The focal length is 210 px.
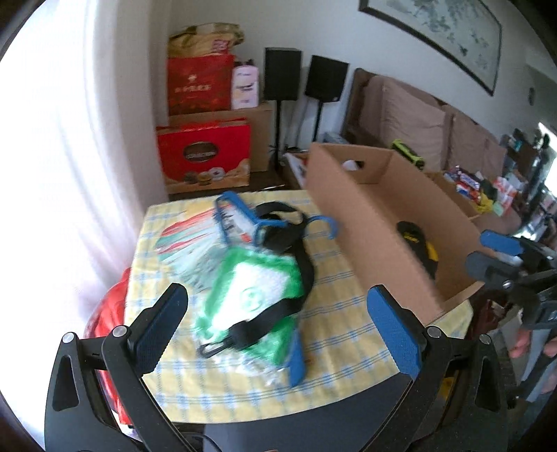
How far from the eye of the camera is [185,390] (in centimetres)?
18.3

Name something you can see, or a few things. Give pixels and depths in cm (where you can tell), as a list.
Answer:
- red bag [108, 320]: 31.0 cm
- black strap [307, 274]: 25.4 cm
- blue hanger [238, 203]
- yellow checked tablecloth [334, 330]: 25.7 cm
- brown cardboard box [369, 216]: 27.7 cm

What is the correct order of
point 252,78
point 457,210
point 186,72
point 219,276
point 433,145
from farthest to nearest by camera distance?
point 433,145
point 252,78
point 186,72
point 457,210
point 219,276

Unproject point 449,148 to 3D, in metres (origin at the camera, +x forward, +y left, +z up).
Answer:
(1.048, -1.184, 0.523)

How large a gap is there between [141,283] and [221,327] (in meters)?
0.151

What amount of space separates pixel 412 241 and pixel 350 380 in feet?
0.988

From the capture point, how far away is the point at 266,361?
0.682ft

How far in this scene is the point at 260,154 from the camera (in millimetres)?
803

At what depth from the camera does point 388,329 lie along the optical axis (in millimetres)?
80

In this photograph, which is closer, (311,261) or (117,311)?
(311,261)

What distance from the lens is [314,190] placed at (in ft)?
1.458

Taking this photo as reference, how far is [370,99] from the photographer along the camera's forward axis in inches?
36.34

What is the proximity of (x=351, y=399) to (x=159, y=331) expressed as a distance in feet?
0.830

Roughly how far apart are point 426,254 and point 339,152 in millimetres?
290

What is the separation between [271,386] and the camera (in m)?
0.199

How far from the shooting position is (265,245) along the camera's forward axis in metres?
0.277

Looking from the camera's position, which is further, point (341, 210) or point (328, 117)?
point (328, 117)

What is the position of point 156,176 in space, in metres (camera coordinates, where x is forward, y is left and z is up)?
(0.507, 0.325, 0.131)
